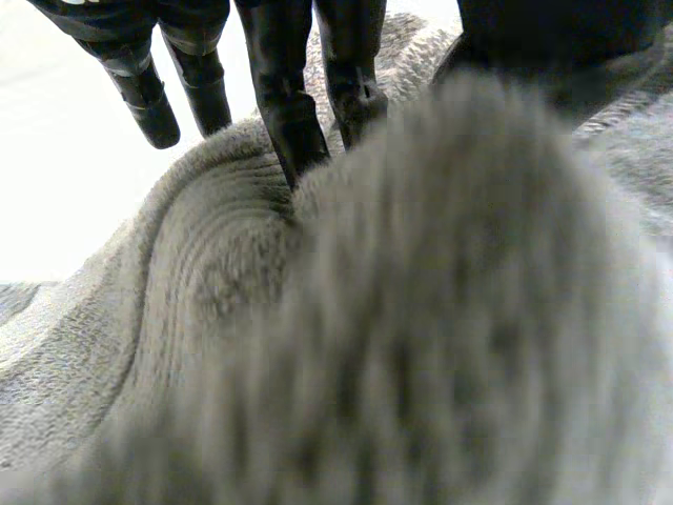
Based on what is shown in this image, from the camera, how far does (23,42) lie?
0.513 meters

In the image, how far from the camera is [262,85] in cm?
13.6

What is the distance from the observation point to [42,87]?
0.468 m

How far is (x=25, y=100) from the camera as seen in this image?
43.5 cm

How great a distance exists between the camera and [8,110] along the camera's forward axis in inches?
16.18

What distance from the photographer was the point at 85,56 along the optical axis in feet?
1.865

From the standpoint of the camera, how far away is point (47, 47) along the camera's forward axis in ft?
1.757

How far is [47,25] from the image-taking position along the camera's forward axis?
1.737ft
